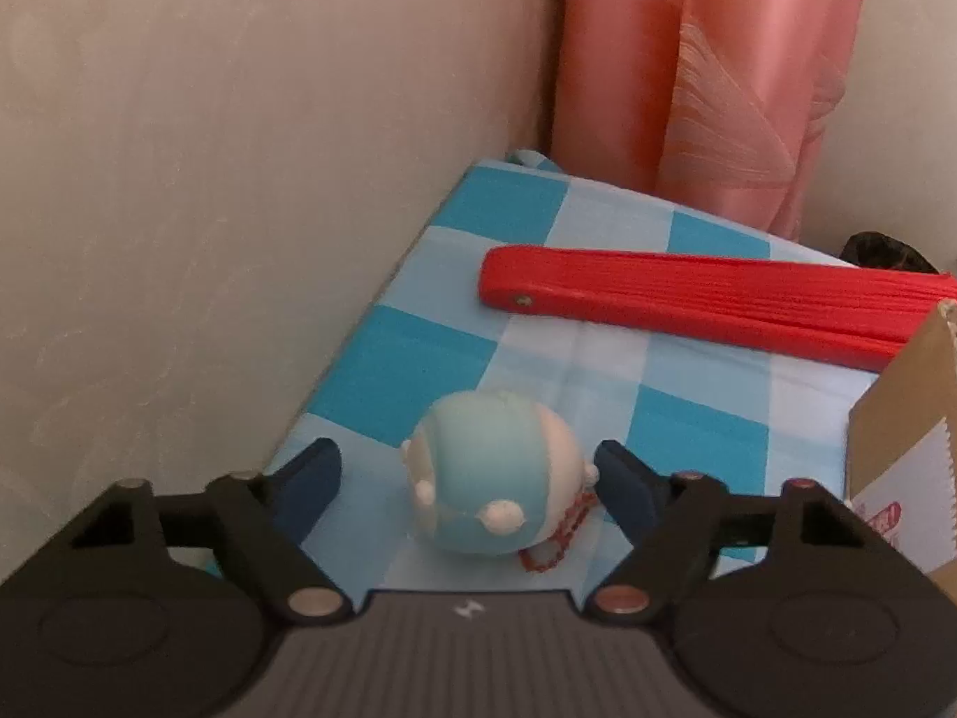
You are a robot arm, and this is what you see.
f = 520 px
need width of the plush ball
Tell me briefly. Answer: About 4.4cm.
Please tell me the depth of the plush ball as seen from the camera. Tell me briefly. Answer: Somewhere near 11.8cm.
